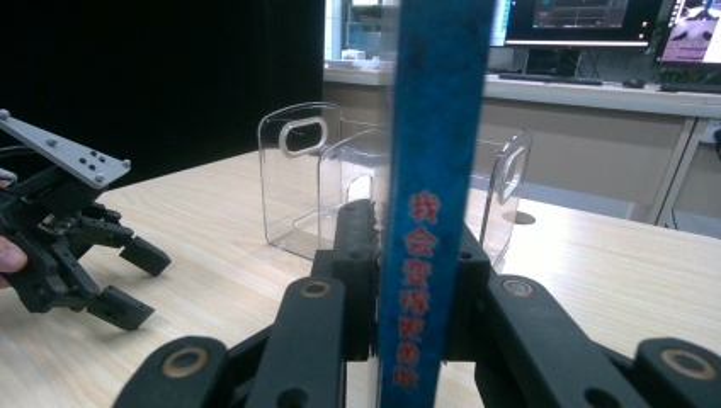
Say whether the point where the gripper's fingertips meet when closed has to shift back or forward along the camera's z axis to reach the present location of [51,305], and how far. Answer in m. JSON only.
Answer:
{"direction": "forward", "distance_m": 0.129}

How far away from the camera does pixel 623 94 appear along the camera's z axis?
1.349 meters

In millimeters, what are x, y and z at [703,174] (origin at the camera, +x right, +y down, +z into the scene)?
(1229, -106, 1314)

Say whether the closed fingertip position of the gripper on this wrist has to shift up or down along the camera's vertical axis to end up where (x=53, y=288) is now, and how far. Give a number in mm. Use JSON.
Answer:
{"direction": "down", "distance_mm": 48}

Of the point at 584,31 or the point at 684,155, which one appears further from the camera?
the point at 584,31

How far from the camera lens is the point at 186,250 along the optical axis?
41.3 centimetres

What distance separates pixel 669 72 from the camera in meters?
1.632

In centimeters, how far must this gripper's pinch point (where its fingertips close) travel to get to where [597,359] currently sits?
6.8

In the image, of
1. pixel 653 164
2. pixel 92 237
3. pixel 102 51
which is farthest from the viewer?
pixel 653 164

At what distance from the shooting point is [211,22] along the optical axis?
1.454 m

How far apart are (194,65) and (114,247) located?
1.307 meters

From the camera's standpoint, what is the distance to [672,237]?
488 millimetres

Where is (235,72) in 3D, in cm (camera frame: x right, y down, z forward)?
(-53.7, -56.9, 159.2)

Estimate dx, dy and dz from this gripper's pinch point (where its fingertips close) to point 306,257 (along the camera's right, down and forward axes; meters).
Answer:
(-0.067, 0.052, 0.291)

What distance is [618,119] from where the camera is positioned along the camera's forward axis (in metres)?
1.394

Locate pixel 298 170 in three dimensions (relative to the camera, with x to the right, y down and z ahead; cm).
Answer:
(-6.8, -3.7, 41.1)

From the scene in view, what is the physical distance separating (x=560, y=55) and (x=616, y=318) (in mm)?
1959

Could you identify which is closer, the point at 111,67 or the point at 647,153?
the point at 111,67

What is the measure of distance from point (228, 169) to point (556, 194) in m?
1.432

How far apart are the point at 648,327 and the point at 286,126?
390mm

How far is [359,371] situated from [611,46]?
79.23 inches

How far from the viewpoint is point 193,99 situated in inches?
57.02

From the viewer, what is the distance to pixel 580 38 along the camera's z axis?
1.722 meters

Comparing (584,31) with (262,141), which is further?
(584,31)

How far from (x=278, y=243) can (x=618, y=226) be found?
18.20 inches

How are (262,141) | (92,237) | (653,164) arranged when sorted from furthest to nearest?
(653,164)
(262,141)
(92,237)

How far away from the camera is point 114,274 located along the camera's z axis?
14.34 inches
